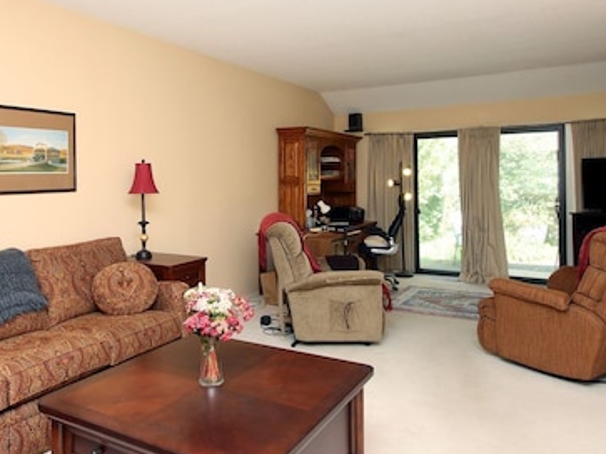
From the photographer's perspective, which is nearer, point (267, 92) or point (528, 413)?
point (528, 413)

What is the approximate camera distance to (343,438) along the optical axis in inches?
91.9

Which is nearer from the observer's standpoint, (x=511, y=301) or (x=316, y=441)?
(x=316, y=441)

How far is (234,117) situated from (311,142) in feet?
4.06

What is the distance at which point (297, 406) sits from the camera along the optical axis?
2020mm

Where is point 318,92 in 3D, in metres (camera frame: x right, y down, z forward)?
(0.19, -1.89, 7.32)

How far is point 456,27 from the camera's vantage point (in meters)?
4.39

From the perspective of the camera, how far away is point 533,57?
18.3 feet

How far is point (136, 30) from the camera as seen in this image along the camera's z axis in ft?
13.7

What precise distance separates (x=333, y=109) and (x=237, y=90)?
2471 mm

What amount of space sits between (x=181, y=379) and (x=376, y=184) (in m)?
5.79

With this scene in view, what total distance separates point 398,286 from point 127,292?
4161 mm

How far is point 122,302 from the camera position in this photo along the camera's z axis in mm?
3380

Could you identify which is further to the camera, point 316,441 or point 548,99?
point 548,99

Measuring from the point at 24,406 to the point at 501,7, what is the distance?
4021 millimetres

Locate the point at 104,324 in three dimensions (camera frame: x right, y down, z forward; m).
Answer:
(-1.22, 0.60, 3.12)

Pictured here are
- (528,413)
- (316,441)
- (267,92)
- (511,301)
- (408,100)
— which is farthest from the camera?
(408,100)

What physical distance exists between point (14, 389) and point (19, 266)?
0.92m

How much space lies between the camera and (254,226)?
236 inches

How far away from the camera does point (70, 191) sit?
3701mm

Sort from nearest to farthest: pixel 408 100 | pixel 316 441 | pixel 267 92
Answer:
pixel 316 441
pixel 267 92
pixel 408 100

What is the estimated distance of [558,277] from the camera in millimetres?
4368

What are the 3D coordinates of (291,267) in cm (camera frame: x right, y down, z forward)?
(-11, 33, 434)
